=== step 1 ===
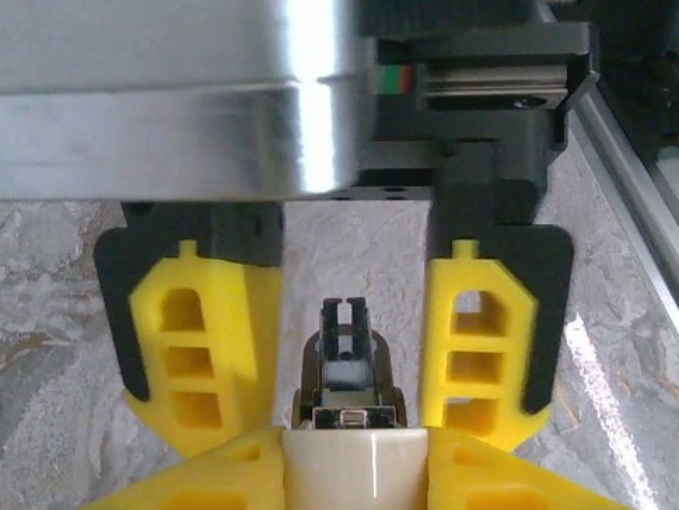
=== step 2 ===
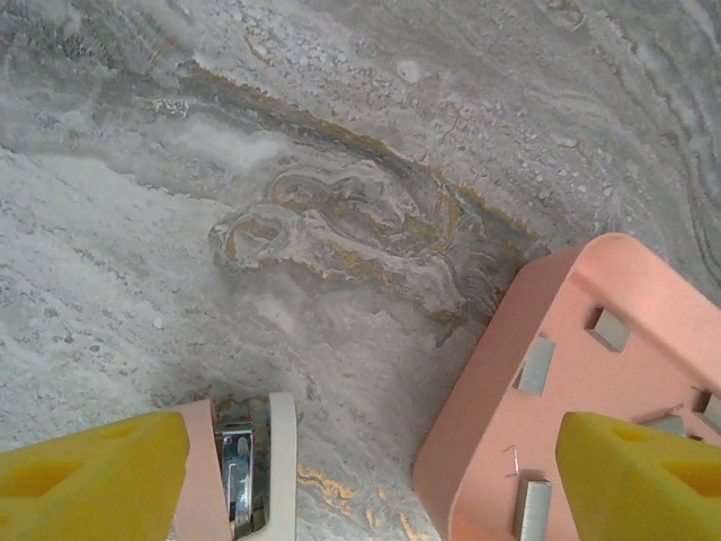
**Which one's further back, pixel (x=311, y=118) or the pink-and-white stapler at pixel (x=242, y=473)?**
Pixel (x=311, y=118) is farther.

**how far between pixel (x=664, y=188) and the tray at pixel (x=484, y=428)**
Just about 6.8 inches.

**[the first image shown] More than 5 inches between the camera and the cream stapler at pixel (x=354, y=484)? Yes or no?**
No.

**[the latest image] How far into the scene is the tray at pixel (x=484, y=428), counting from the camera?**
The depth is 5.5 inches.

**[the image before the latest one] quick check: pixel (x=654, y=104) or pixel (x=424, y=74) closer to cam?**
Pixel (x=424, y=74) is closer to the camera.

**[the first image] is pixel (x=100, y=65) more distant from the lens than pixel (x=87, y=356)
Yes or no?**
No.

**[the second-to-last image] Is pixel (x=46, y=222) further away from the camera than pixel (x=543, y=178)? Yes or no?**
Yes.

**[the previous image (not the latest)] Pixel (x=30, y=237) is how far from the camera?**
Around 14.3 inches.

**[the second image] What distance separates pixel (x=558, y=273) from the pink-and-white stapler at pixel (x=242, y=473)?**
approx 5.0 inches

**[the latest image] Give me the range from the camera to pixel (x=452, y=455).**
I'd say 5.9 inches.

